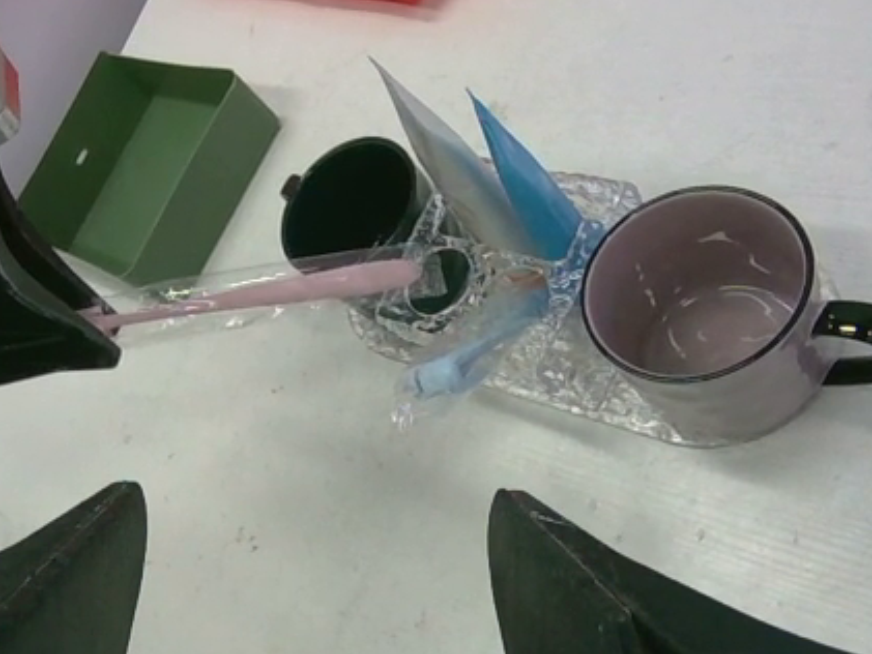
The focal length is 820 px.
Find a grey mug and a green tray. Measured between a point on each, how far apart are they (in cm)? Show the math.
Grey mug: at (703, 303), depth ≈ 39.6 cm
Green tray: at (160, 145), depth ≈ 74.0 cm
Difference across the image ≈ 38.3 cm
Depth difference = 74.0 - 39.6 = 34.4 cm
Distance = √(difference across the image² + depth difference²) = √(38.3² + 34.4²) = 51.5 cm
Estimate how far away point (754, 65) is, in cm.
44.0
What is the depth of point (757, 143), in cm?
42.4
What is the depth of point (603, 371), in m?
0.43
